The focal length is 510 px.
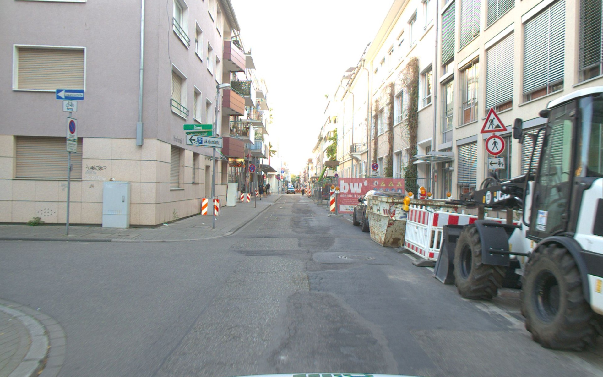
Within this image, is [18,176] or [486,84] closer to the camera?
[18,176]

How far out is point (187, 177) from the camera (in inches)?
832

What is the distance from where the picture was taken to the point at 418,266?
32.2 ft

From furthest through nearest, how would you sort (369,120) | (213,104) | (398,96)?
(369,120)
(398,96)
(213,104)

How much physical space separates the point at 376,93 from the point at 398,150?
11.8 metres

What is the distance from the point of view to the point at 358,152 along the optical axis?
2098 inches

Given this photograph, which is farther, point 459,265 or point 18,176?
point 18,176

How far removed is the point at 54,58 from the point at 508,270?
15.3m

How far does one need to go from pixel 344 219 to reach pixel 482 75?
846 cm

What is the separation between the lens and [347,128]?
69.0 meters

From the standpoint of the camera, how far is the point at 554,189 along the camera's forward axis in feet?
18.2

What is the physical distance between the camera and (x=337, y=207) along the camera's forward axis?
26.4m

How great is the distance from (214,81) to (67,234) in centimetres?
1431

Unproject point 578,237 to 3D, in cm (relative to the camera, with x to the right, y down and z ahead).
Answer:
(265, 48, 494)

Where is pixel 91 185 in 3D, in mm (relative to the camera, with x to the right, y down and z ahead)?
(-6986, -7, 16466)

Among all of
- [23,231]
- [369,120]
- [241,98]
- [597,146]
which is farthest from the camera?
[369,120]

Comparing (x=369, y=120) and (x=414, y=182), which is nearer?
(x=414, y=182)

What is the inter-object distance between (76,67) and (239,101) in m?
16.3

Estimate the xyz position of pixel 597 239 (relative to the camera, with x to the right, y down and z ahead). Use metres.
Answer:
(2.70, 0.48, 4.71)

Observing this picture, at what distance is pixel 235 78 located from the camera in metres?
39.0

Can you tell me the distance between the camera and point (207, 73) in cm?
2531

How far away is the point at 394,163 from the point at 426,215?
2632 centimetres

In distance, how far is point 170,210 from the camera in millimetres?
18353
